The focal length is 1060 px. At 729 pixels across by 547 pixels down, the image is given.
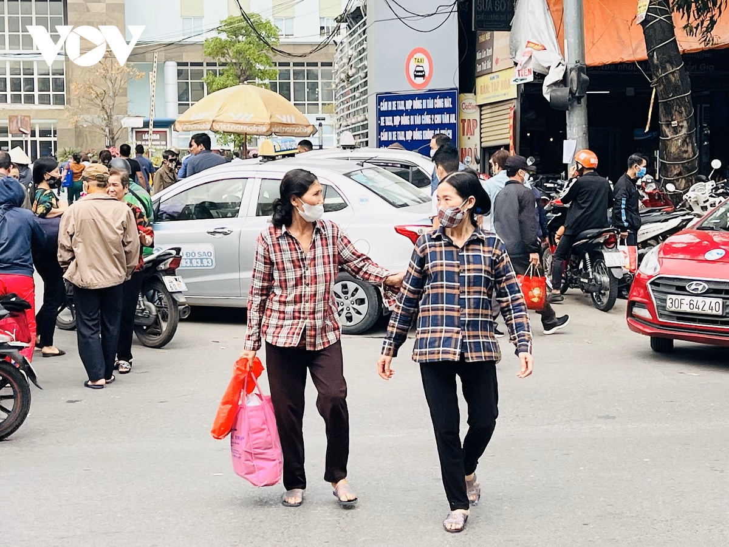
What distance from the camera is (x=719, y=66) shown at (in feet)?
67.4

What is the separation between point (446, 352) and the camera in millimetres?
4574

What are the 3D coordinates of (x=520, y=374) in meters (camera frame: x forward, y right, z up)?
(4.77, 0.70, -0.45)

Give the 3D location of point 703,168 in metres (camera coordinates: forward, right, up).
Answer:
(21.98, 7.05, 2.18)

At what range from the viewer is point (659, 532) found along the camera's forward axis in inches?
184

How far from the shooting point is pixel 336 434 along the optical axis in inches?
200

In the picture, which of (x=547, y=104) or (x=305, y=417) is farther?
(x=547, y=104)

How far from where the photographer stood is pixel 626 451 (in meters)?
6.02

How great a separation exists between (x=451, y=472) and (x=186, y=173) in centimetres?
1171

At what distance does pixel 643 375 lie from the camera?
8.23 m

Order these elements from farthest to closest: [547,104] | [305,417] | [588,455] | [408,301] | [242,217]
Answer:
[547,104] → [242,217] → [305,417] → [588,455] → [408,301]

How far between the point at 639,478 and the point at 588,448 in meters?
0.63

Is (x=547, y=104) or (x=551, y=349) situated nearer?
(x=551, y=349)

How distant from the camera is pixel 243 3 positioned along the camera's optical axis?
219 ft

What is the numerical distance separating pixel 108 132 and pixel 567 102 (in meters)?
49.0

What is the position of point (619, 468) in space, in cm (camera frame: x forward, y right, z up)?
(568, 137, -105)

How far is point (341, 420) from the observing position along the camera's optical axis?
5066 millimetres

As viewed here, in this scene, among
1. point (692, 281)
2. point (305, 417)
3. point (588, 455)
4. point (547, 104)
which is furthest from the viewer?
point (547, 104)

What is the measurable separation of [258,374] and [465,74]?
18.1 meters

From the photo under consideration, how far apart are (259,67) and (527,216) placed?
52333mm

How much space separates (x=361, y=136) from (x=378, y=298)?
577 inches

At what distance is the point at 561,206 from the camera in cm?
1291

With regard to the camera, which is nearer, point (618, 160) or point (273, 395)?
point (273, 395)
